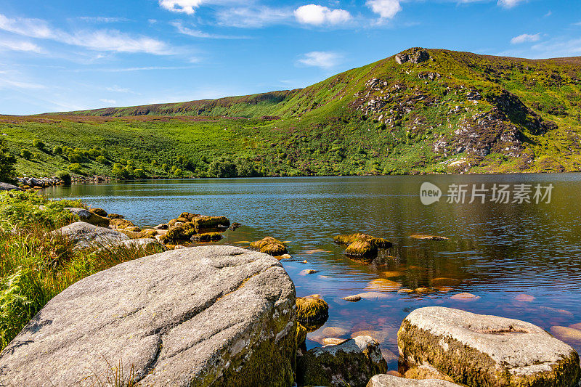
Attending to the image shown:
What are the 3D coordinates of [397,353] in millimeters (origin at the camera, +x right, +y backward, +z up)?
(3223, -9664, -4830)

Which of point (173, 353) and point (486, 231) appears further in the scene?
point (486, 231)

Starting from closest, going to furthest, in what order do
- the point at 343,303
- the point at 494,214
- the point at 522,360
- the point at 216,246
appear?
the point at 522,360 → the point at 216,246 → the point at 343,303 → the point at 494,214

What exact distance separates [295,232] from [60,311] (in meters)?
26.0

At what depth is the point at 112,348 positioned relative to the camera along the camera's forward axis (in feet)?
17.7

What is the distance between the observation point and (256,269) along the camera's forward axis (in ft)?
25.2

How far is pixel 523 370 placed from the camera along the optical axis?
6.62m

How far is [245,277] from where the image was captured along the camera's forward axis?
7.34 meters

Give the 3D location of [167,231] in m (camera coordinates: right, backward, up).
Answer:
(-11.34, -29.58, -3.48)

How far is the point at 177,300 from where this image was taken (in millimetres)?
6547

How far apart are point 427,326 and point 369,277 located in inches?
366

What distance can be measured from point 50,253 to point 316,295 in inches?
403

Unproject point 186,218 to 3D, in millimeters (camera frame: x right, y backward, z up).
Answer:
(-11966, -36875, -2918)

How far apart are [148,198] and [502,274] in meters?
62.7

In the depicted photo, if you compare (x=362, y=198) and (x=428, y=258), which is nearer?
(x=428, y=258)

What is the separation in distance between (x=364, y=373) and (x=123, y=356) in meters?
5.59

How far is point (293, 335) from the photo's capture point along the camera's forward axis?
7.15 m

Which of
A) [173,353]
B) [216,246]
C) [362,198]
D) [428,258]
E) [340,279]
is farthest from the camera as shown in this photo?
[362,198]

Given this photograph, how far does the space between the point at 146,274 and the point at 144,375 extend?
3.02 metres

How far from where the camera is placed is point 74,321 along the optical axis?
611 centimetres

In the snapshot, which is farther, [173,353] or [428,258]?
[428,258]

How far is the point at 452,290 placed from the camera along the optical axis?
15.4m

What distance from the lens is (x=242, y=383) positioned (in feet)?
18.8
